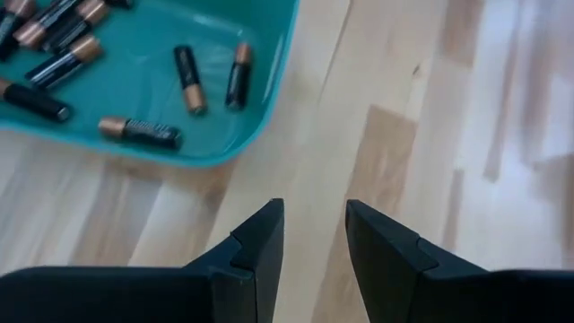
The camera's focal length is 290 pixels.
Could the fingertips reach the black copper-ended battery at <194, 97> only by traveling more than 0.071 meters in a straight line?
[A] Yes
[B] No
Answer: A
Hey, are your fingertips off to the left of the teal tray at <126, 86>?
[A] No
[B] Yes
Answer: A
